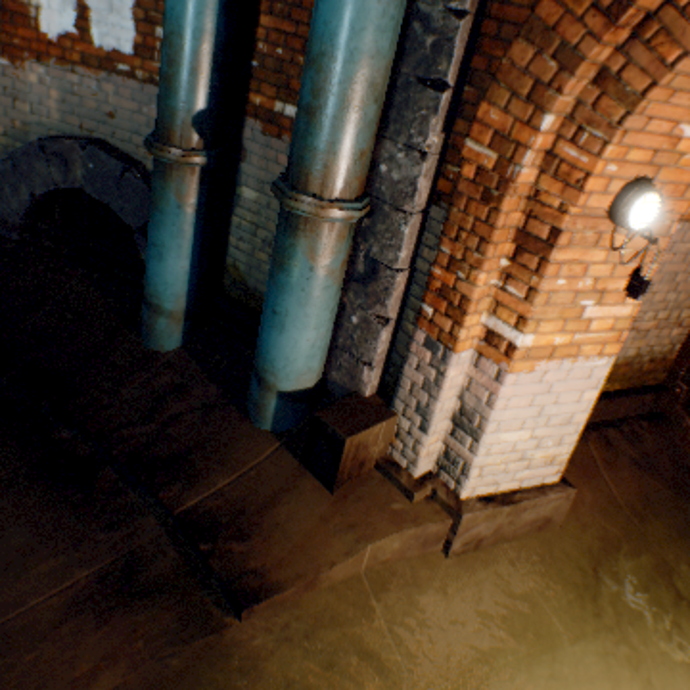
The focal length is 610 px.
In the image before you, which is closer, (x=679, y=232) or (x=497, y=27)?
(x=497, y=27)

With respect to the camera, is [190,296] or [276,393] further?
[190,296]

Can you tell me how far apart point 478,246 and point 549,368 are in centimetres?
94

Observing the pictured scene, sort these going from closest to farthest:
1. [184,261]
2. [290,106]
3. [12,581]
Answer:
[12,581], [290,106], [184,261]

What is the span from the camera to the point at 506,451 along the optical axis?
13.7 feet

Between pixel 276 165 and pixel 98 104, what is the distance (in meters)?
1.85

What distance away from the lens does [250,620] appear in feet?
12.0

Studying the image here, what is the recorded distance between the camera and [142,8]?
4.52m

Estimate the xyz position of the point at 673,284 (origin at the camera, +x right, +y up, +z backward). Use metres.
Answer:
(2.72, 0.53, -5.12)

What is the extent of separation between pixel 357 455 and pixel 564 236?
193 centimetres

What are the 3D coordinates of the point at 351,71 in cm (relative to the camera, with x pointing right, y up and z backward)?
(4, 153, -325)

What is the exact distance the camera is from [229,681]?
3.39 metres

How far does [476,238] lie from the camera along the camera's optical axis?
11.5 feet

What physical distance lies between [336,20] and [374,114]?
568mm

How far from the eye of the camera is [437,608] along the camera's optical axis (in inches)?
159

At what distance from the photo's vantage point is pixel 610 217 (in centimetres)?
326

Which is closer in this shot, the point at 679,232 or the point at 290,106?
the point at 290,106

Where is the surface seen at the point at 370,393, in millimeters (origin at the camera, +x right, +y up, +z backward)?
(181, -320, -4422)

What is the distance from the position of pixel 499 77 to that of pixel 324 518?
112 inches

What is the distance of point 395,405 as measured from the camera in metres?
4.30

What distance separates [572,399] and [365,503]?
59.7 inches

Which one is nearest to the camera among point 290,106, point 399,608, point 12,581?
point 12,581

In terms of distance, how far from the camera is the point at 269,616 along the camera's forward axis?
369 cm
